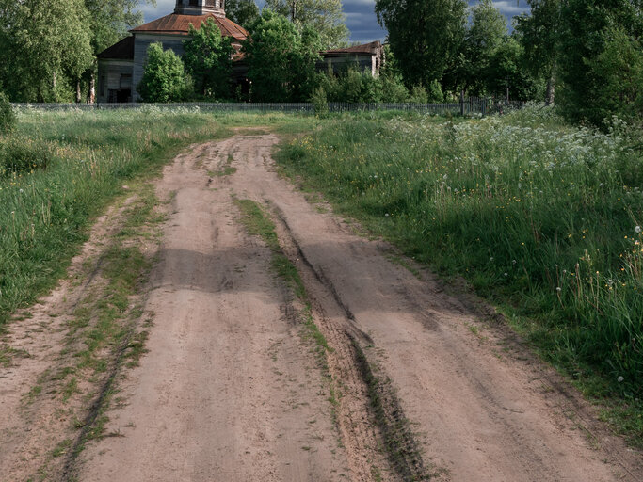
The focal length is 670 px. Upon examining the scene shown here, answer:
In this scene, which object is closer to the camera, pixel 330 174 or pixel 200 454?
pixel 200 454

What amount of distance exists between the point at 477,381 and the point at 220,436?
228 cm

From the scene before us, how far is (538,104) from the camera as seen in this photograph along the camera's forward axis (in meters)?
35.8

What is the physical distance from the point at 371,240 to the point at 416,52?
4566 cm

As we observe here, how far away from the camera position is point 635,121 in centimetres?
1665

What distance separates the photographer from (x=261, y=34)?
52031 mm

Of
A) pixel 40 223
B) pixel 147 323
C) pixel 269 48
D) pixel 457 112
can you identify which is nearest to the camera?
pixel 147 323

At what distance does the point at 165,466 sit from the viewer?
4577 mm

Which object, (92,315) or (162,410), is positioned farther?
(92,315)

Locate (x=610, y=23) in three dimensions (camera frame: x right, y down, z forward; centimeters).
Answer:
(1044, -788, 2395)

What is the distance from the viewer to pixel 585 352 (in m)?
6.40

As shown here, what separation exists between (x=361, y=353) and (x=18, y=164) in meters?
11.7

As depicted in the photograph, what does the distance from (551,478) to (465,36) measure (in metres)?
59.0

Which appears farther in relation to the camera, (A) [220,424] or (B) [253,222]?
(B) [253,222]

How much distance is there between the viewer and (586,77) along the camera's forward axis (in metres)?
24.7

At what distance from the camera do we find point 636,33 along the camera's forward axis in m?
24.1

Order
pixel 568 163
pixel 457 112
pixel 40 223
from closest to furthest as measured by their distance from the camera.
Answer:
pixel 40 223
pixel 568 163
pixel 457 112

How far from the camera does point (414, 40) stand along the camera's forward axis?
5320 cm

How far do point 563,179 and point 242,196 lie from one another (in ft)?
22.8

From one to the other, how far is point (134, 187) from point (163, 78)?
4025 cm

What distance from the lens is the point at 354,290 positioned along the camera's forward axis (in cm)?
848

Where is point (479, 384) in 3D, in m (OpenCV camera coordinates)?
(1.36, 1.22, 5.85)

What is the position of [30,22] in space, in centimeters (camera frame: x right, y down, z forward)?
(-2258, -1702, 5159)
